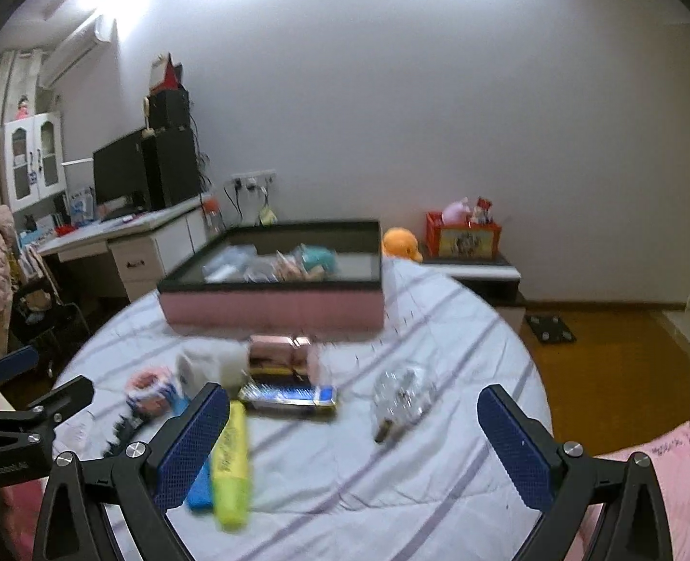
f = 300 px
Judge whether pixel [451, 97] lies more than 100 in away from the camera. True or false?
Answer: false
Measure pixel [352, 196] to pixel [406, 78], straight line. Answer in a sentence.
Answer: Measured in 3D, the distance from pixel [352, 196] to pixel [406, 78] is 64.6 cm.
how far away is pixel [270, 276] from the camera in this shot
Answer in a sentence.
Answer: The distance from the camera to pixel [270, 276] is 35.0 cm.
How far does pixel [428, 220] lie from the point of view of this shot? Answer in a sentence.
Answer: Along the camera's viewing axis, pixel [428, 220] is 133.3 cm out.
